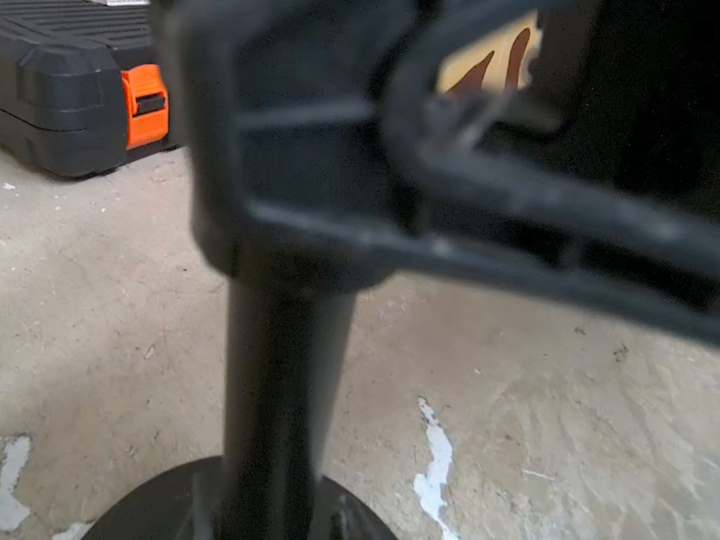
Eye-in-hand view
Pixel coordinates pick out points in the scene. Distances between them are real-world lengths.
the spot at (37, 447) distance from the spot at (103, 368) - 3.9 cm.
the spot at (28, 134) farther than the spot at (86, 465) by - 11.3 cm.
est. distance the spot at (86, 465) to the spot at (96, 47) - 23.9 cm.
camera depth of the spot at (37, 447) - 15.5 cm.
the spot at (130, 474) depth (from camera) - 15.8 cm.
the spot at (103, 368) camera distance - 18.8 cm.
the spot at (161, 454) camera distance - 16.7 cm.
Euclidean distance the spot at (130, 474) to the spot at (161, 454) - 1.2 cm.
